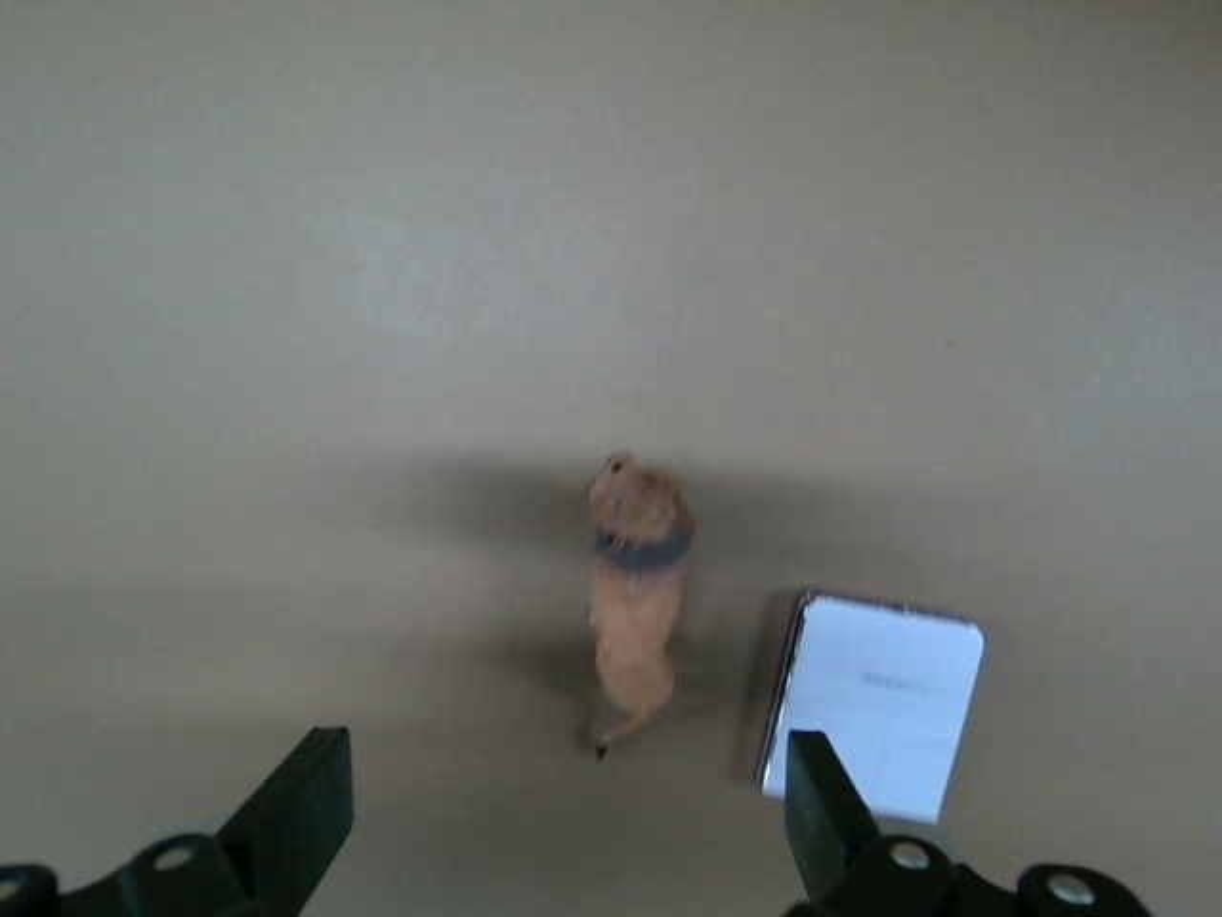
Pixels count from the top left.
[request] The lion statue — how wide is it in reality? Use metres.
[reply] 0.030
[request] Find which of the pale lavender phone and the lion statue lies farther from the camera.
[reply] pale lavender phone
